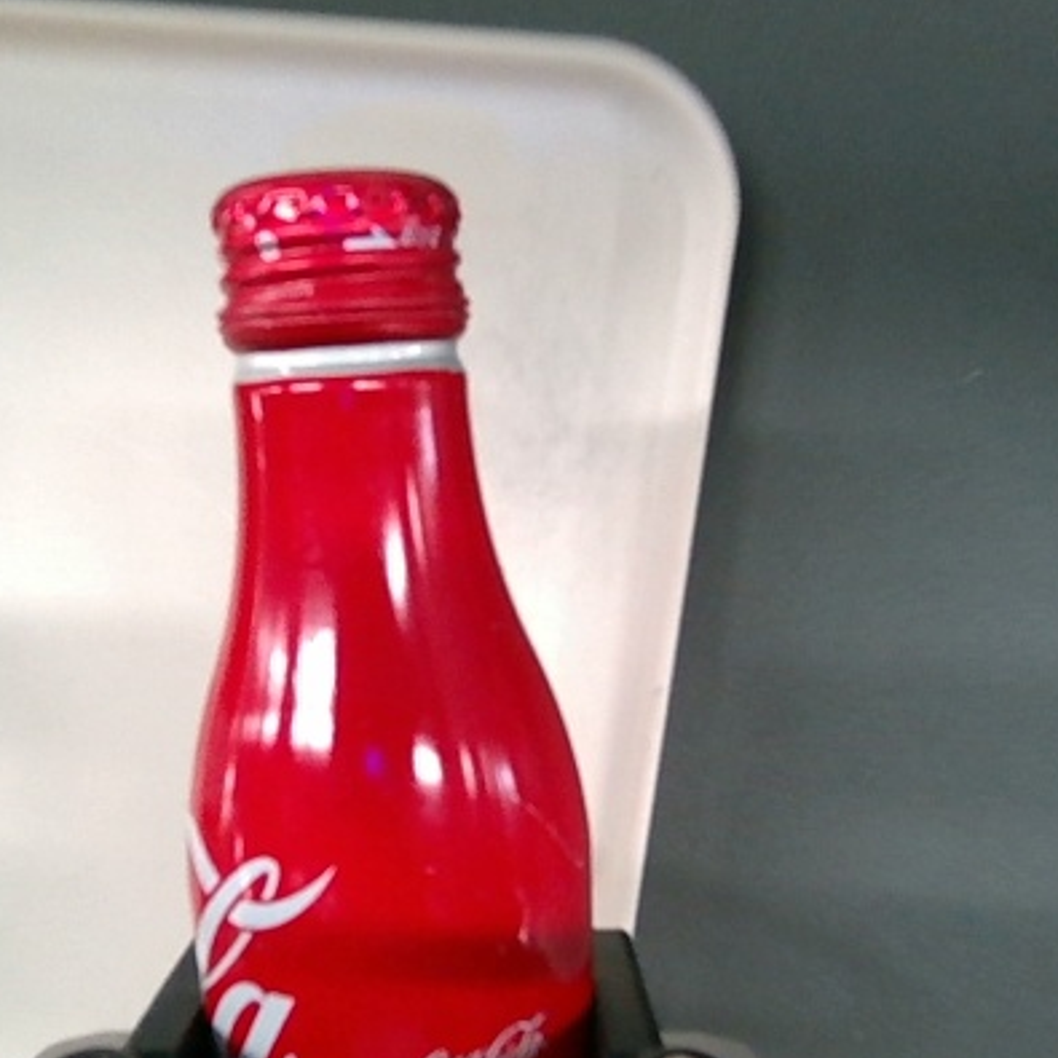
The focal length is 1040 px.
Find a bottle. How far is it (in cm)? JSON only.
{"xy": [389, 837], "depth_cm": 10.7}
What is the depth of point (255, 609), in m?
0.11
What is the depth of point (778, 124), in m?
0.22
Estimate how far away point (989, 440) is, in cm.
21.9
